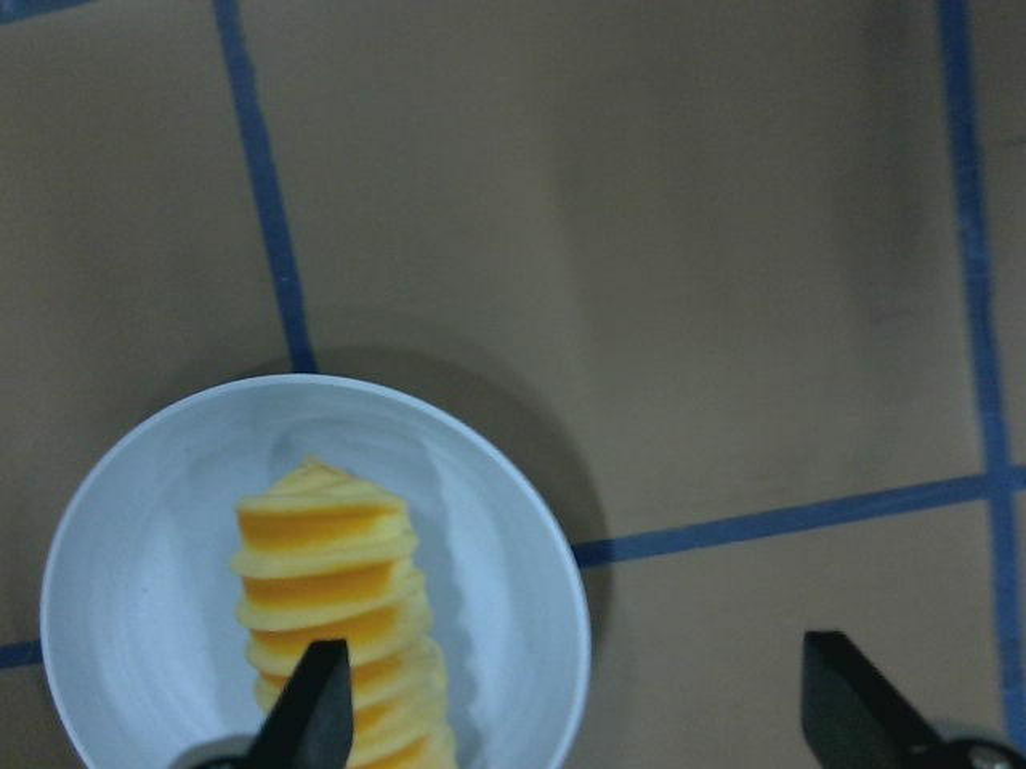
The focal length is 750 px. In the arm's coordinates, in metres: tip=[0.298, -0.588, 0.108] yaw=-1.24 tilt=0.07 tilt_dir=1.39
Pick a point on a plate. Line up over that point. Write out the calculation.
Plate: pixel (145, 640)
Going straight down, the gripper lands at: (568, 510)
Gap right in the picture: about -0.167 m
Gap up in the picture: about -0.050 m
Picture right, in the arm's axes = (cos(yaw), sin(yaw)) = (cos(-1.24), sin(-1.24)) = (0.325, -0.946)
Picture up, in the arm's axes = (-sin(yaw), cos(yaw)) = (0.946, 0.325)
Move = gap right * picture right + gap up * picture up = -0.167 * (0.325, -0.946) + (-0.050) * (0.946, 0.325) = (-0.102, 0.142) m
Goal = tip + move = (0.298, -0.588) + (-0.102, 0.142) = (0.196, -0.446) m
Distance to move = sqrt((-0.102)^2 + 0.142^2) = 0.175 m
Lined up before moving (within 0.02 m)? 0.175 >= 0.02, so no
